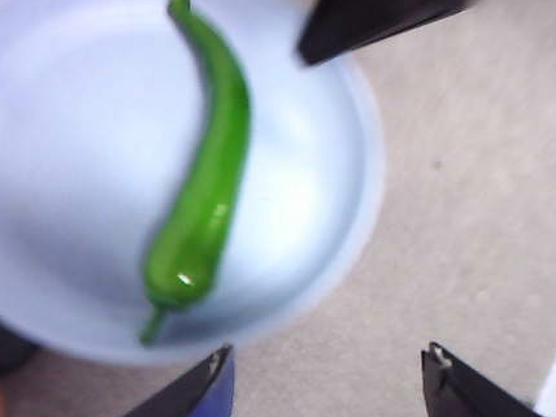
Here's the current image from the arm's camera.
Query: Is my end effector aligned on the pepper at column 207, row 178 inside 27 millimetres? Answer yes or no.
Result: no
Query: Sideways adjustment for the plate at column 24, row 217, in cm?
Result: That's 13.6 centimetres to the left.
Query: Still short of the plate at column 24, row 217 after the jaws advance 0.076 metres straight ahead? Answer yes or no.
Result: yes
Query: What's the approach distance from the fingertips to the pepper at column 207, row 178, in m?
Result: Around 0.139 metres to go.
